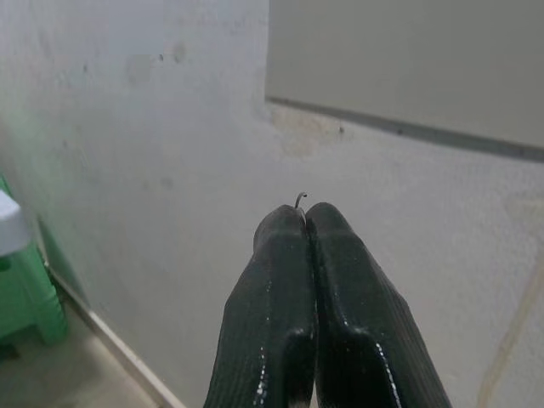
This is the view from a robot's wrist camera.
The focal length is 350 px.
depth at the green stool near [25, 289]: 93 centimeters
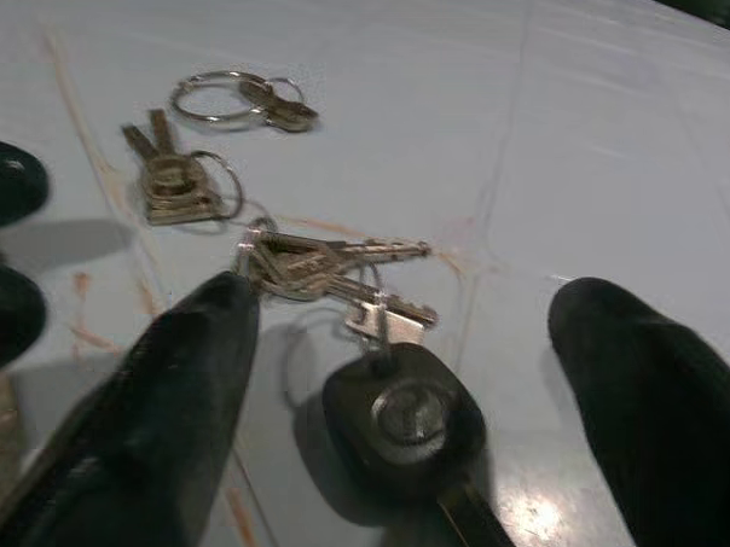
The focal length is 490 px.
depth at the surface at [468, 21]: 37 centimeters
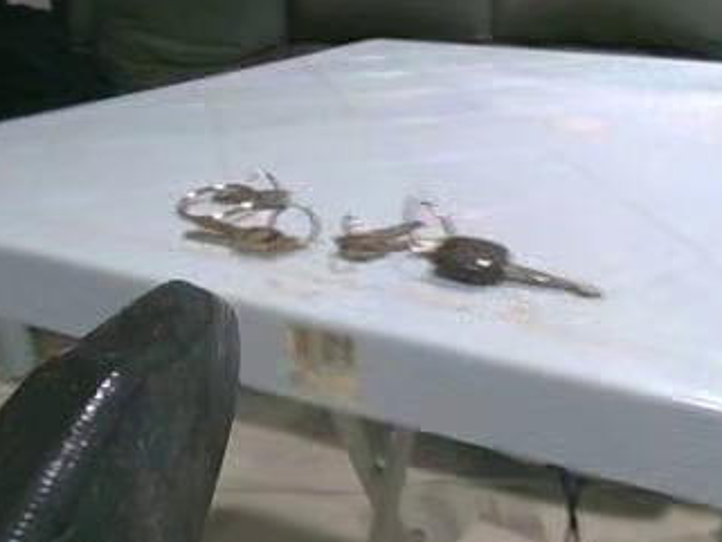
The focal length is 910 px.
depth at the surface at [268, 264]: 43 centimeters
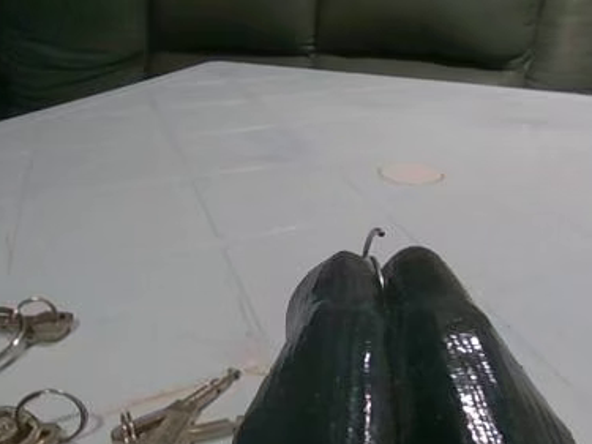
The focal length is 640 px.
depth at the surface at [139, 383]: 25 centimeters
